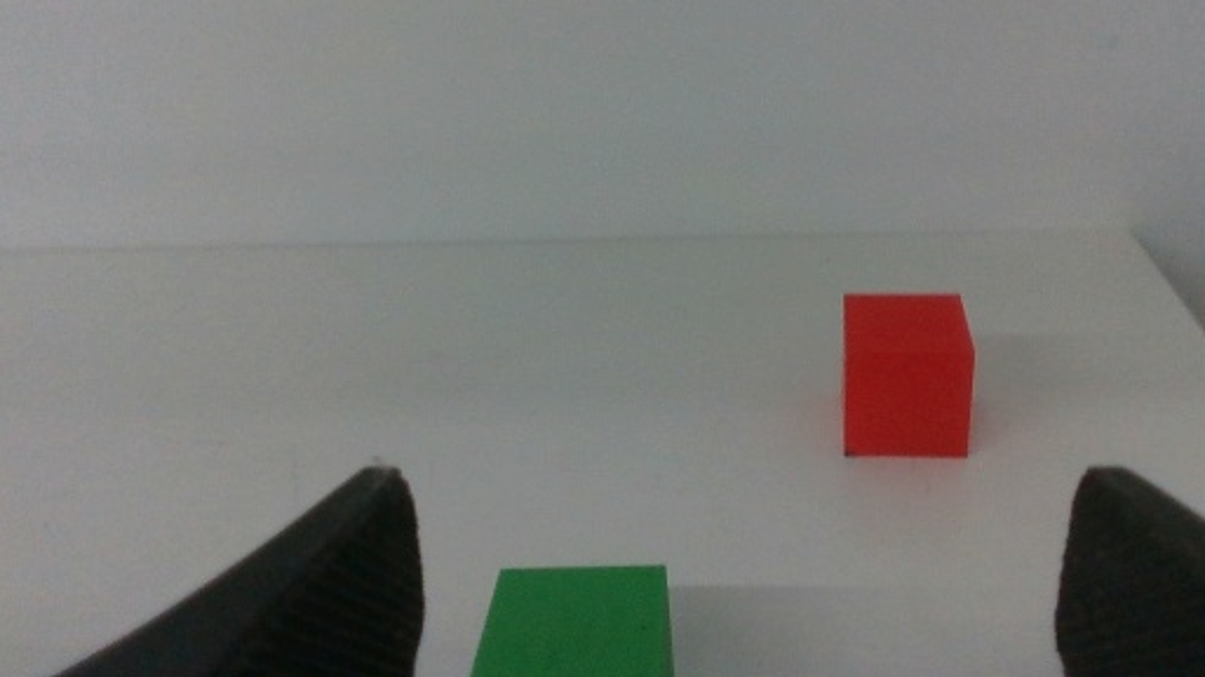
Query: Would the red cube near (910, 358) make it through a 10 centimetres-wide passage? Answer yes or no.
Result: Yes
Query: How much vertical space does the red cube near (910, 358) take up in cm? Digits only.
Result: 5.2
